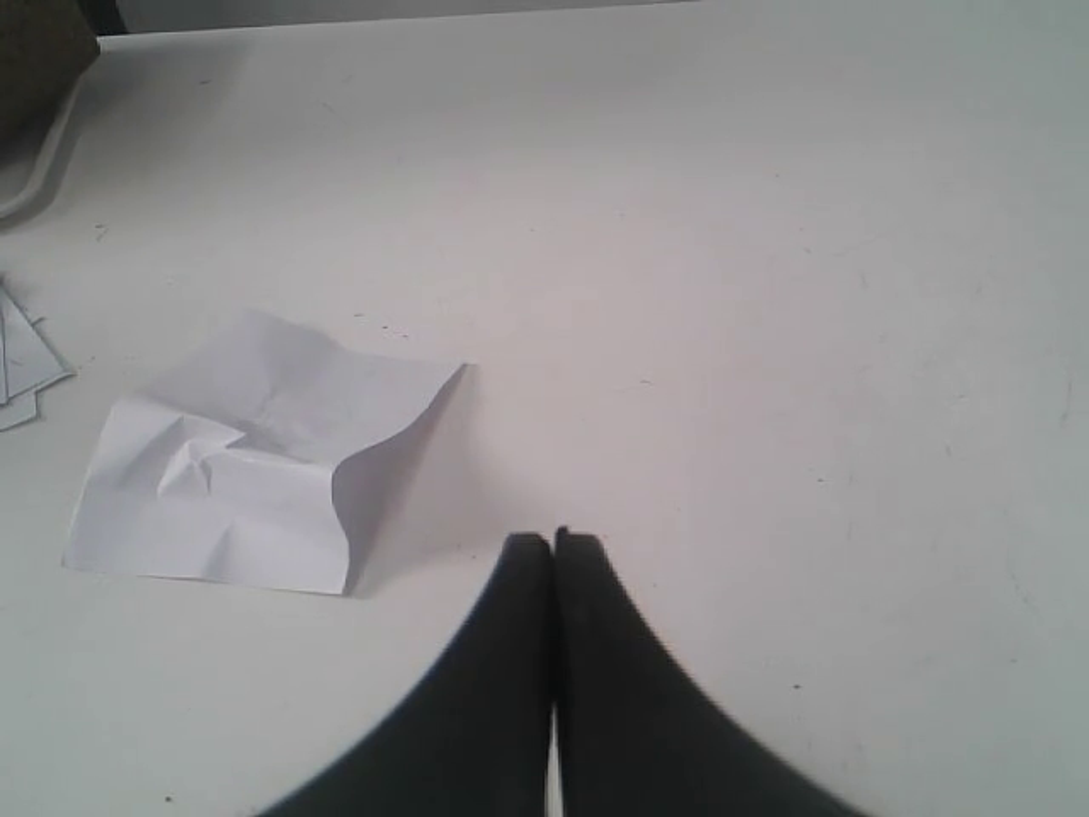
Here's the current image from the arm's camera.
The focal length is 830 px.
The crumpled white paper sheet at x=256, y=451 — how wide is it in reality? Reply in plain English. I'd put it at 10.8 cm.
